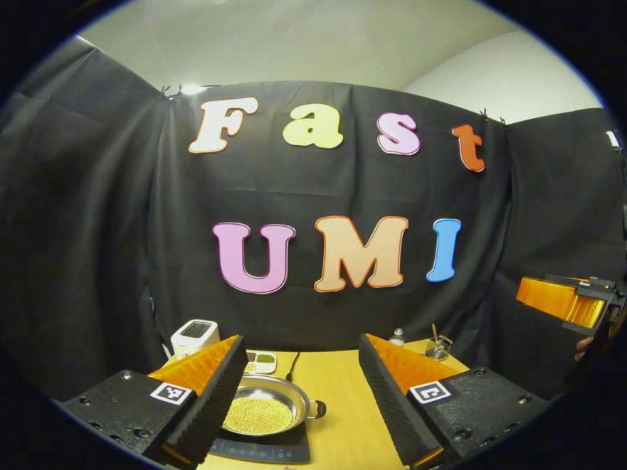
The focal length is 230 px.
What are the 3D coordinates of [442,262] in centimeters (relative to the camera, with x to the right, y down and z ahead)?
(52.1, 12.6, 80.9)

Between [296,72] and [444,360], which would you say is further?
[296,72]

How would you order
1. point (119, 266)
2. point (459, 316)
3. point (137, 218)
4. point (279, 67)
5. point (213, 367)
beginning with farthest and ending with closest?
point (279, 67)
point (459, 316)
point (137, 218)
point (119, 266)
point (213, 367)

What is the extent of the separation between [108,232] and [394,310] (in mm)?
1125

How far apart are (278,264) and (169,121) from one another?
0.87 m

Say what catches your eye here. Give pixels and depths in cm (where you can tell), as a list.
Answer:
- black induction cooktop (267, 449)
- wooden table (339, 416)
- white appliance (194, 336): 60.1 cm
- small glass jar (438, 346)

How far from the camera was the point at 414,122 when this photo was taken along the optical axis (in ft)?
2.51

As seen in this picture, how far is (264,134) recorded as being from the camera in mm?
762

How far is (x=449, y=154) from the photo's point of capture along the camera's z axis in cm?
78.3

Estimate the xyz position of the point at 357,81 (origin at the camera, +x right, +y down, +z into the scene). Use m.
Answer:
(0.317, -1.194, 1.203)

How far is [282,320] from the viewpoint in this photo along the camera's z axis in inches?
31.45

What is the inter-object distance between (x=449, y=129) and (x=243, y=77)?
1.25 meters

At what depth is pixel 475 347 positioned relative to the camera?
76.0cm

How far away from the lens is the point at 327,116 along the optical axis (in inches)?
30.14

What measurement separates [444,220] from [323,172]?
1.693ft

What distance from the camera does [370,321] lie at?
0.82 m

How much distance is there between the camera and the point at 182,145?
0.75 meters
